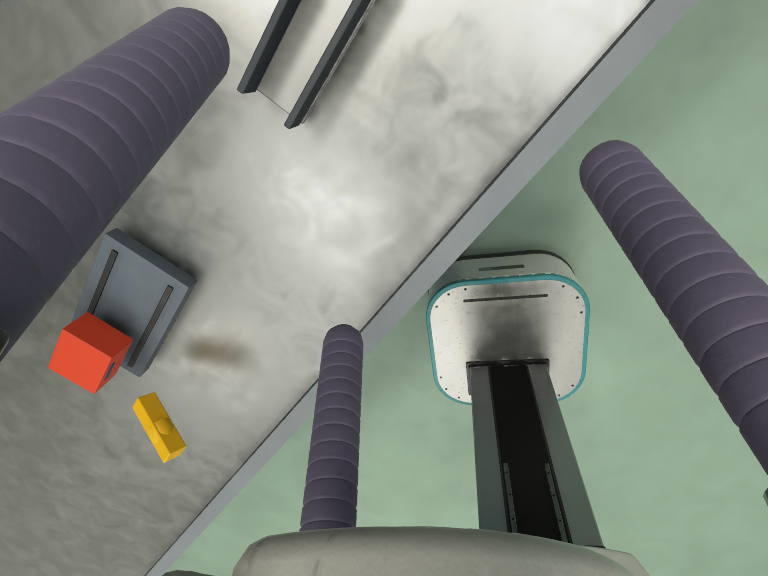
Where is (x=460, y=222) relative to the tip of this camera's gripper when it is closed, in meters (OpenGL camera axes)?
(0.093, 0.053, -0.378)

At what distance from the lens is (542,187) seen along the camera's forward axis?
4.479 feet

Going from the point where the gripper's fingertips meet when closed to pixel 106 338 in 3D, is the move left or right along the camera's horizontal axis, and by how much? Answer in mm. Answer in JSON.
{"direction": "left", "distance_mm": 395}

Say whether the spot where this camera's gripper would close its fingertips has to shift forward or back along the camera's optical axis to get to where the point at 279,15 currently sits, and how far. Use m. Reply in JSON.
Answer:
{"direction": "forward", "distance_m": 0.262}

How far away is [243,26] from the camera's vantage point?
18.22 inches

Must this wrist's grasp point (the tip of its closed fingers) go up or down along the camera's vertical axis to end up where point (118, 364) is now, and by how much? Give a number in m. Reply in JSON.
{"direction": "down", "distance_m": 0.144}

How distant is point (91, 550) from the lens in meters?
1.065

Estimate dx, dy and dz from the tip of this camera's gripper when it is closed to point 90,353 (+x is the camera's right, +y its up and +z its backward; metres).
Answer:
(-0.408, -0.119, -0.444)

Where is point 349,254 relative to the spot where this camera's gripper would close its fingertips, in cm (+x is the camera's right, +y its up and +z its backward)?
(-4.8, 1.8, -43.7)

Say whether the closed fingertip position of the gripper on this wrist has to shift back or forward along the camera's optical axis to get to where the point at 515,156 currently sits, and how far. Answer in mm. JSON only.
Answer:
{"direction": "forward", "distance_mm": 339}

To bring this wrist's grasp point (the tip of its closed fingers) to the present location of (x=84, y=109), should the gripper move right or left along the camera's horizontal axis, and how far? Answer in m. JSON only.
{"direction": "left", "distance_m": 0.041}

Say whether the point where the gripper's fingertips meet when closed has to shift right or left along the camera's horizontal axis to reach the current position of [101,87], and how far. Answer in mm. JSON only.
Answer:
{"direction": "left", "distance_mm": 42}

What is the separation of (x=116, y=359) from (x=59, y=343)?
0.073 meters

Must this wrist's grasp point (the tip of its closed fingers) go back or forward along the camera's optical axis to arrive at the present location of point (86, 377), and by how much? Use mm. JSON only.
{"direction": "forward", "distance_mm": 469}

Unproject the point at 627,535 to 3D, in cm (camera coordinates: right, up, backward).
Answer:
(120.7, -122.7, -208.3)

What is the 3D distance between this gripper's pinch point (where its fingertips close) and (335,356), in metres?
0.063

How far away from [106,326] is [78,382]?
93 millimetres

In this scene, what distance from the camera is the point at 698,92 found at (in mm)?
1186

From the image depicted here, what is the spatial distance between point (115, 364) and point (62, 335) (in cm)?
7.9

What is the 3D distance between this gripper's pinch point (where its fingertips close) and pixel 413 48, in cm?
38.8
